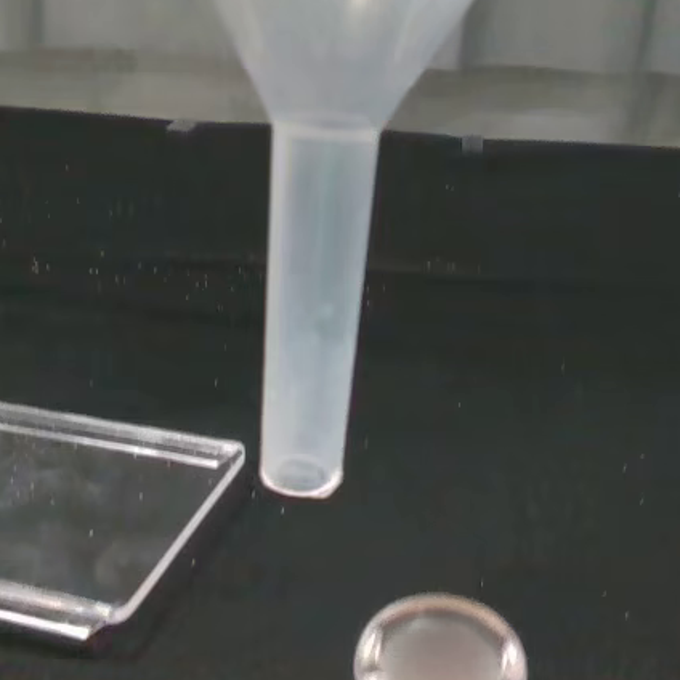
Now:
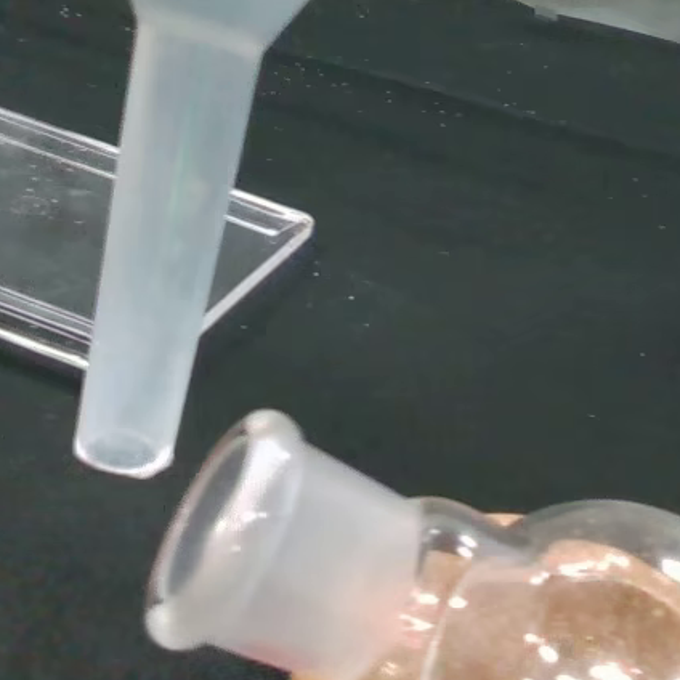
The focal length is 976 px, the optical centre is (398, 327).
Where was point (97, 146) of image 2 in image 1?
[62, 419]
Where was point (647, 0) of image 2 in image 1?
[581, 91]
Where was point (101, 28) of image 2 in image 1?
[71, 279]
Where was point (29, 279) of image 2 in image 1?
[18, 566]
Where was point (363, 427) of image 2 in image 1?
[290, 638]
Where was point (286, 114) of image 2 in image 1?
[232, 330]
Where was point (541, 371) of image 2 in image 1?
[444, 547]
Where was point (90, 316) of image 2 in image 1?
[67, 590]
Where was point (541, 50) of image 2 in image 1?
[467, 191]
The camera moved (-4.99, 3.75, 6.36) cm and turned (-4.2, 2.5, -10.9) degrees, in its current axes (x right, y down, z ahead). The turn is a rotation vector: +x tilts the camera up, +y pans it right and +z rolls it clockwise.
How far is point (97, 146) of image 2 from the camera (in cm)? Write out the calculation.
Same point in image 1: (62, 419)
Lens distortion: small
Corrected for the turn = (62, 419) rotated by (4.2, -2.5, 10.9) degrees = (10, 278)
Shift in y = 278 − 146 = 132 px
Pixels from centre = 278 − 327 = -49 px
Depth = (focal length × move down − pixels from centre × move ahead) ÷ shift = (976 × 3.75 − (-49) × 6.36) ÷ 132 = (3660 − (-311.64)) ÷ 132 = 3971.64 ÷ 132 = 30.1 cm
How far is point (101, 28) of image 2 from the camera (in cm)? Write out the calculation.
Same point in image 1: (71, 279)
Lens distortion: small
Corrected for the turn = (71, 279) rotated by (4.2, -2.5, 10.9) degrees = (42, 139)
Shift in y = 139 − 28 = 111 px
Pixels from centre = 139 − 327 = -188 px
Depth = (focal length × move down − pixels from centre × move ahead) ÷ shift = (976 × 3.75 − (-188) × 6.36) ÷ 111 = (3660 − (-1195.68)) ÷ 111 = 4855.68 ÷ 111 = 43.7 cm
